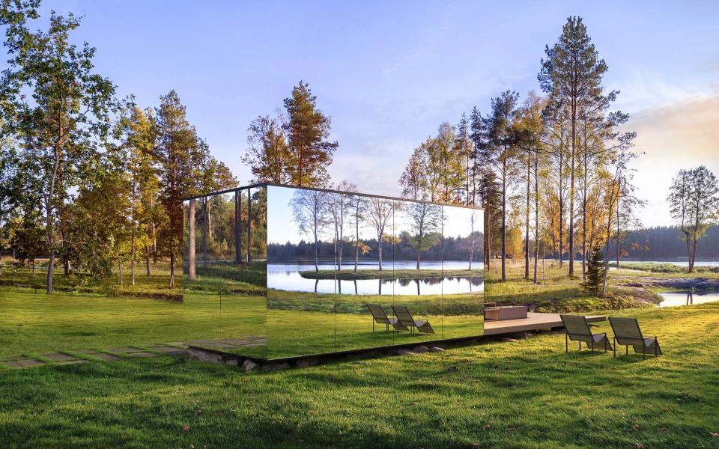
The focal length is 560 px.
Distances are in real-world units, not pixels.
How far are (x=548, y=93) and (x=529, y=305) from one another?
13.2 m

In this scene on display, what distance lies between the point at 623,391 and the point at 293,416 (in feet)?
18.6

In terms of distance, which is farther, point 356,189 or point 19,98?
point 356,189

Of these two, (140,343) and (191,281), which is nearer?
(191,281)

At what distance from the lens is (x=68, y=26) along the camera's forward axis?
22859 millimetres

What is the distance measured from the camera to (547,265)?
45.0 m

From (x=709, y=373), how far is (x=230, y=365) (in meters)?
9.56

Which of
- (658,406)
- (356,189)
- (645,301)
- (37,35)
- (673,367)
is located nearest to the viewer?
(658,406)

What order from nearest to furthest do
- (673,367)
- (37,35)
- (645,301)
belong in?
1. (673,367)
2. (37,35)
3. (645,301)

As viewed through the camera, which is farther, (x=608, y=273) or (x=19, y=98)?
(x=608, y=273)

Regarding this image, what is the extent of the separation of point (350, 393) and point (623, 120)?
29.2 meters

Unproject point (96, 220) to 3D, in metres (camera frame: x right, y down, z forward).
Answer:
(-11.60, -0.18, 24.56)

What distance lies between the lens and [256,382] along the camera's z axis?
9.73 metres

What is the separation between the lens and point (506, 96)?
3412 cm

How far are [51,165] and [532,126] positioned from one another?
25543 millimetres

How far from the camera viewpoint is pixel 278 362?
1096 centimetres

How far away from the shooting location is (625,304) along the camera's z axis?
96.0 ft

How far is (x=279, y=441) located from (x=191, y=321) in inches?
236

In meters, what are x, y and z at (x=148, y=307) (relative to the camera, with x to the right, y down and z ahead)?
(-10.69, 4.24, 28.20)

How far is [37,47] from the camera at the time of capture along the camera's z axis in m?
22.3

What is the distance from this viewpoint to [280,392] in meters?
9.10

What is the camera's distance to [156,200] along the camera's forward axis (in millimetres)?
34344

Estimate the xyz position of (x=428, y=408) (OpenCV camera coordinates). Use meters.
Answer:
(1.00, 2.69, 8.14)
